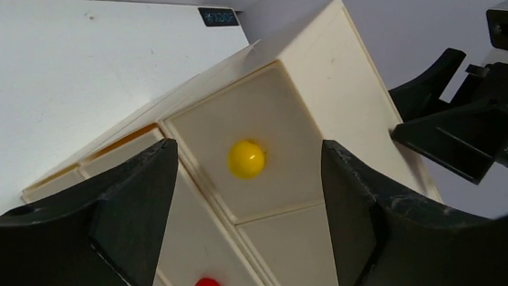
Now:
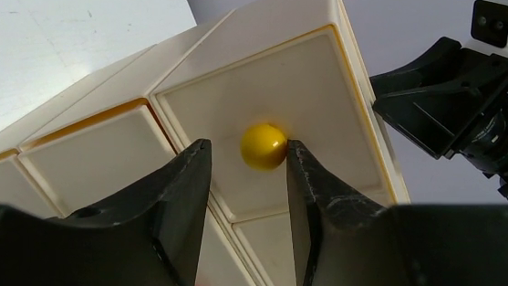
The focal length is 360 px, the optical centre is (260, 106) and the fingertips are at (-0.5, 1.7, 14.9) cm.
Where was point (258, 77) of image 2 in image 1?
[234, 103]
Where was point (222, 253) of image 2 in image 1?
[229, 250]
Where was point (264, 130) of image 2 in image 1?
[245, 146]
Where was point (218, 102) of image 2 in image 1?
[209, 125]
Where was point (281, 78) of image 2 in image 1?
[251, 103]
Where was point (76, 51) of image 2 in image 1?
[139, 83]
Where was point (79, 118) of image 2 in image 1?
[116, 139]
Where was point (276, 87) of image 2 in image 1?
[249, 111]
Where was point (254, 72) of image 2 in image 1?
[231, 100]
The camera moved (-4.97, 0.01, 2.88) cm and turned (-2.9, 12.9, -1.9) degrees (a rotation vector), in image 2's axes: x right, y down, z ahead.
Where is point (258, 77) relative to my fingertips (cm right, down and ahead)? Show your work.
In image 1: (234, 103)
Lens distortion: small
With the camera's turn undone = (234, 103) rotated by (2.9, -12.9, 1.9) degrees = (150, 82)
Shift in x = 150 - 258 = -108 px
Pixels from centre = 150 - 260 = -110 px
Depth = (focal length * move right - pixels from centre * move ahead) / shift = (360 * (-4.97) - (-110) * 2.88) / (-108) = (-1789.2 - (-316.8)) / (-108) = -1472.4 / (-108) = 13.6 cm
Right of the camera = (x - centre x) * depth / focal length = (258 - 260) * 13.6 / 360 = -0.1 cm
Down from the camera = (y - centre y) * depth / focal length = (77 - 106) * 13.6 / 360 = -1.1 cm
Offset = (right, down, depth) - fingertips = (-0.1, -1.1, 13.6) - (-0.5, 1.7, 14.9) = (0.4, -2.8, -1.3) cm
Would the fingertips close on that exact spot? no
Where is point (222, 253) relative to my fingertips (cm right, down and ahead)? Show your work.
In image 1: (229, 250)
Lens distortion: small
With the camera's turn undone = (229, 250) rotated by (2.9, -12.9, 1.9) degrees = (141, 233)
Shift in x = 141 - 222 = -81 px
Pixels from centre = 141 - 260 = -119 px
Depth = (focal length * move right - pixels from centre * move ahead) / shift = (360 * (-4.97) - (-119) * 2.88) / (-81) = (-1789.2 - (-342.72)) / (-81) = -1446.48 / (-81) = 17.9 cm
Right of the camera = (x - centre x) * depth / focal length = (222 - 260) * 17.9 / 360 = -1.9 cm
Down from the camera = (y - centre y) * depth / focal length = (253 - 106) * 17.9 / 360 = 7.3 cm
Offset = (right, down, depth) - fingertips = (-1.9, 7.3, 17.9) - (-0.5, 1.7, 14.9) = (-1.4, 5.6, 3.0) cm
Would the fingertips close on that exact spot? no
